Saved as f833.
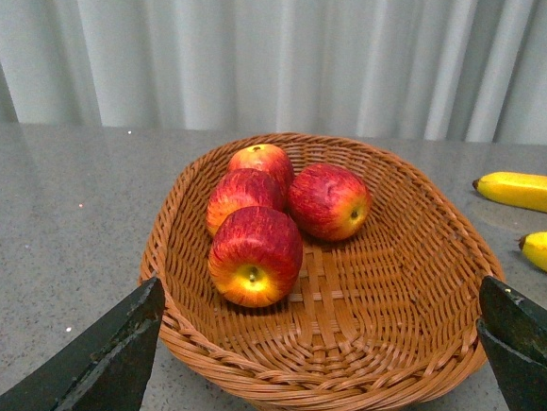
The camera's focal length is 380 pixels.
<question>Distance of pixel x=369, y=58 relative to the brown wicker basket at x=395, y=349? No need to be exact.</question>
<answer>~489 millimetres.</answer>
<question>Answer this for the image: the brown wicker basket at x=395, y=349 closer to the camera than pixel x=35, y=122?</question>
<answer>Yes.</answer>
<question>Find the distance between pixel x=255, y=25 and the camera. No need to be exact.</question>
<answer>~601 millimetres.</answer>
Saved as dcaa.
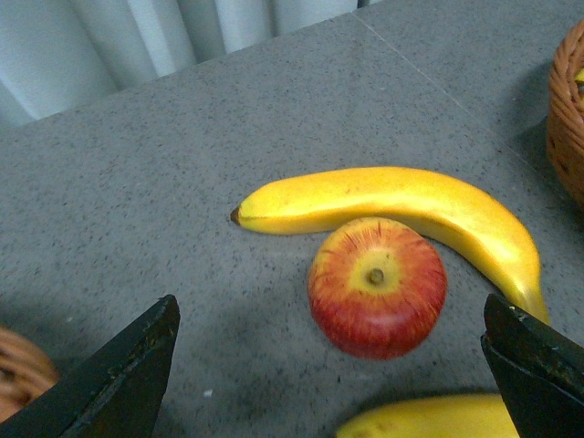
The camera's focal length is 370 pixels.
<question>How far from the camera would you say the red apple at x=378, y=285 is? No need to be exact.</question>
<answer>~163 millimetres.</answer>
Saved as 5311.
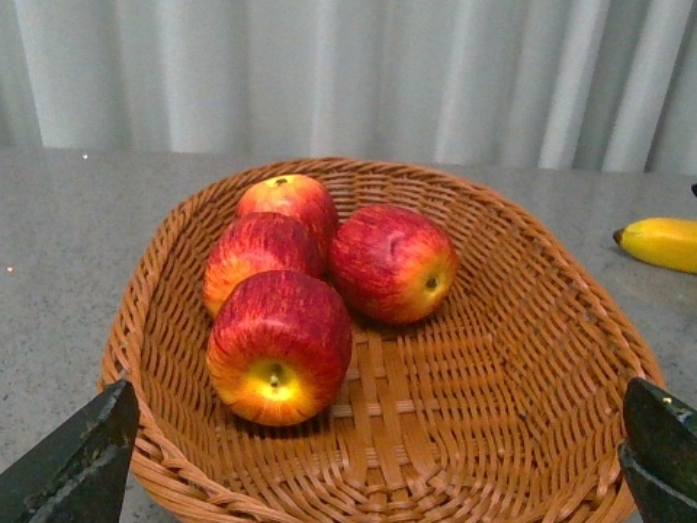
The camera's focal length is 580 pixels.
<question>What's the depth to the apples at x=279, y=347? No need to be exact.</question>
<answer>~241 millimetres.</answer>
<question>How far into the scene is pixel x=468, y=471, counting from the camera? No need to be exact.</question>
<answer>~260 millimetres.</answer>
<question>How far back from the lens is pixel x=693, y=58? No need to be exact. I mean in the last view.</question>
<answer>~639 millimetres.</answer>
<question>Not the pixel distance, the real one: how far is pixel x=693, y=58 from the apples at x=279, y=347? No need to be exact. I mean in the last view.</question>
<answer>~618 millimetres.</answer>
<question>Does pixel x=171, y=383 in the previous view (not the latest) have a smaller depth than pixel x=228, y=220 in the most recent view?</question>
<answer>Yes.</answer>
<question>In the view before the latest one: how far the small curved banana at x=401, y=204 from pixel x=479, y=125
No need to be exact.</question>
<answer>~135 millimetres.</answer>
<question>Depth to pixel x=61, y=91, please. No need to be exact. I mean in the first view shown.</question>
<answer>~671 millimetres.</answer>
